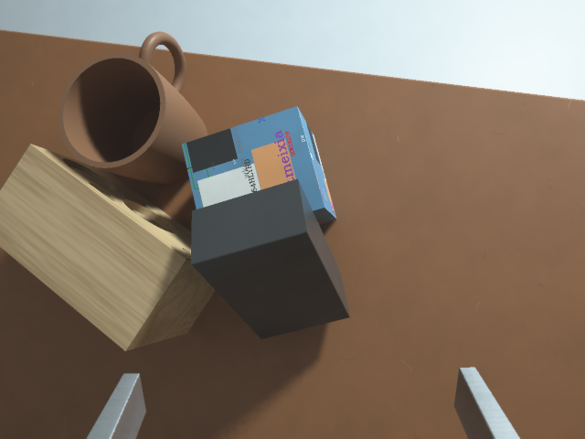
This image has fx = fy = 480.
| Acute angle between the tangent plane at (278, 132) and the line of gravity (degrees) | 90 |
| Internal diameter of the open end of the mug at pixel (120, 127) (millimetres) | 81 |
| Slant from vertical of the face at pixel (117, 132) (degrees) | 5 |
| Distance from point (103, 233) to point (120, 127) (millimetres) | 133 |
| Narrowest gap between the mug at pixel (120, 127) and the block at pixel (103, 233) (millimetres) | 11 |
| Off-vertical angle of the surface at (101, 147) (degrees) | 3 |
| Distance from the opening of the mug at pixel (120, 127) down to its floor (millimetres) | 91 |
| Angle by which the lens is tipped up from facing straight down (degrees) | 13 |
